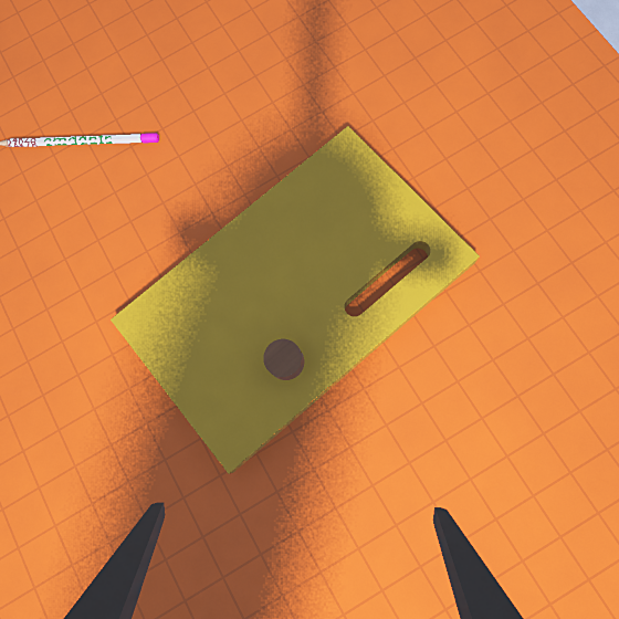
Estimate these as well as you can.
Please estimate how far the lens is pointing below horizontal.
76 degrees

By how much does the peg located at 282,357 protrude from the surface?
2 cm

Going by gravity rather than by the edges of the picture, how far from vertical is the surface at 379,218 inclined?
90 degrees

